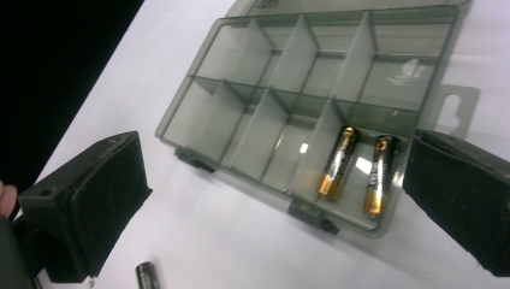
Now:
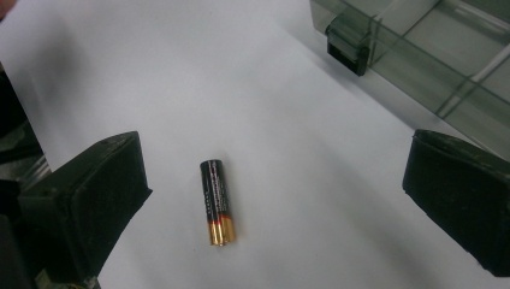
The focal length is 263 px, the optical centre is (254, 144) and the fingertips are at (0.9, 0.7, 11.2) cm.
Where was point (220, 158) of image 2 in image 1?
[150, 259]
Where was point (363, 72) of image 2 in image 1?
[215, 169]
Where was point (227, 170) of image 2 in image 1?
[157, 266]
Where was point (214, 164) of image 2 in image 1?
[143, 266]
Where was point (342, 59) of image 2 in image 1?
[200, 165]
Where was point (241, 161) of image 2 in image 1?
[164, 257]
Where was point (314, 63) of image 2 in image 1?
[191, 172]
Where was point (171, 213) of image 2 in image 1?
out of view
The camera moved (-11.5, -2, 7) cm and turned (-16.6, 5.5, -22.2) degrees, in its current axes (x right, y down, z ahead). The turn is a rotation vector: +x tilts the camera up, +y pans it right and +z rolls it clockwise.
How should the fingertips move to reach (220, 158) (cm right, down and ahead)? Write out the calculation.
In image 1: (150, 259)
Lens distortion: small
Without the rotation = (150, 259) rotated by (16.6, -5.5, 22.2) degrees = (105, 131)
Shift in x = 105 - 220 = -115 px
Pixels from centre = 105 - 254 = -149 px
Depth = (focal length * move right - pixels from centre * move ahead) / shift = (263 * (-11.5) - (-149) * 7) / (-115) = (-3024.5 - (-1043)) / (-115) = -1981.5 / (-115) = 17.2 cm
Right of the camera = (x - centre x) * depth / focal length = (220 - 254) * 17.2 / 263 = -2.2 cm
Down from the camera = (y - centre y) * depth / focal length = (158 - 144) * 17.2 / 263 = 0.9 cm
From the fingertips = (right, down, depth) - fingertips = (-2.2, 0.9, 17.2) - (0.9, 0.7, 11.2) = (-3.1, 0.2, 6.0) cm
Would closing now pinch that exact spot? no
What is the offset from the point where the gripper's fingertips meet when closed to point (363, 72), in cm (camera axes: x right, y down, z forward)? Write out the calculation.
In image 1: (215, 169)
Lens distortion: small
Without the rotation = (215, 169) rotated by (16.6, -5.5, 22.2) degrees = (196, 71)
Shift in x = 196 - 363 = -167 px
Pixels from centre = 196 - 254 = -58 px
Depth = (focal length * move right - pixels from centre * move ahead) / shift = (263 * (-11.5) - (-58) * 7) / (-167) = (-3024.5 - (-406)) / (-167) = -2618.5 / (-167) = 15.7 cm
Right of the camera = (x - centre x) * depth / focal length = (363 - 254) * 15.7 / 263 = 6.5 cm
Down from the camera = (y - centre y) * depth / focal length = (72 - 144) * 15.7 / 263 = -4.3 cm
From the fingertips = (right, down, depth) - fingertips = (6.5, -4.3, 15.7) - (0.9, 0.7, 11.2) = (5.6, -5.0, 4.5) cm
Would closing now pinch that exact spot? no
